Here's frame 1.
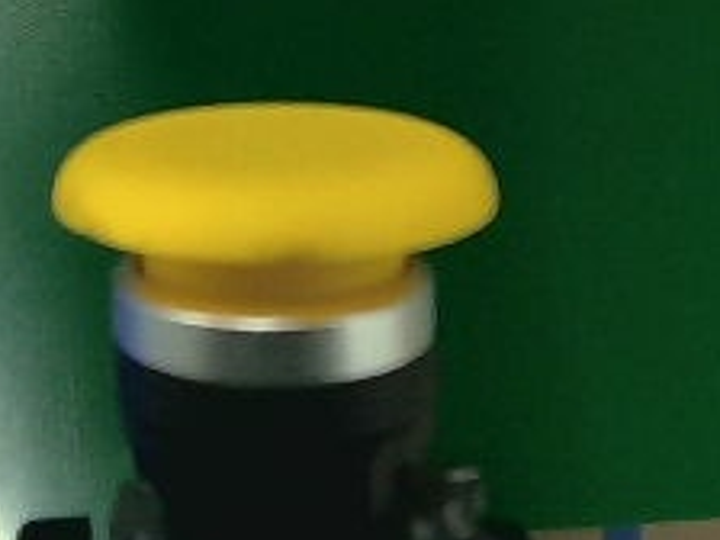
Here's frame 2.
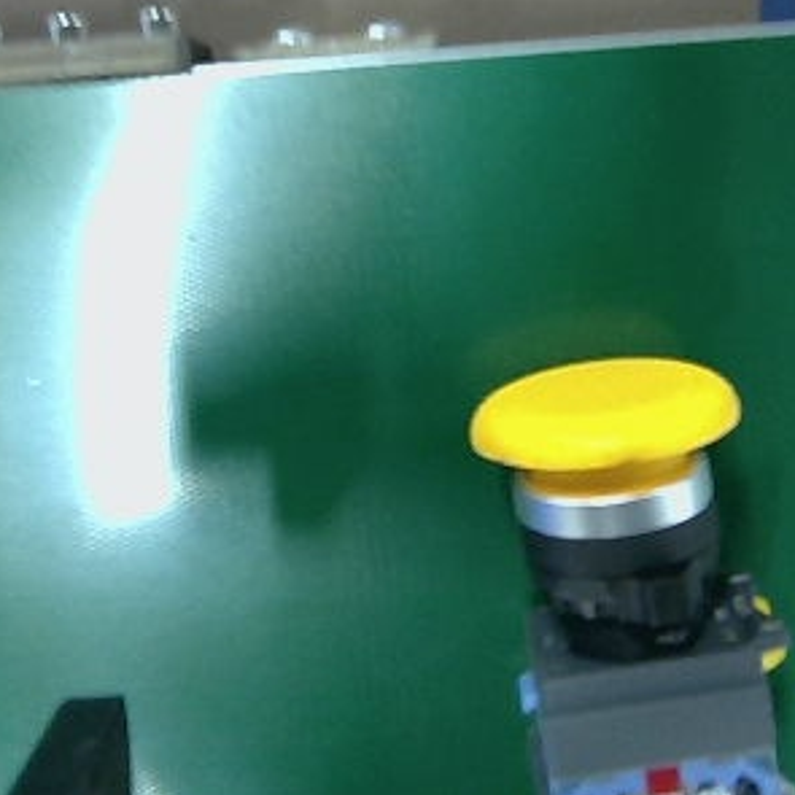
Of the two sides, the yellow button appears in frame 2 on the right.
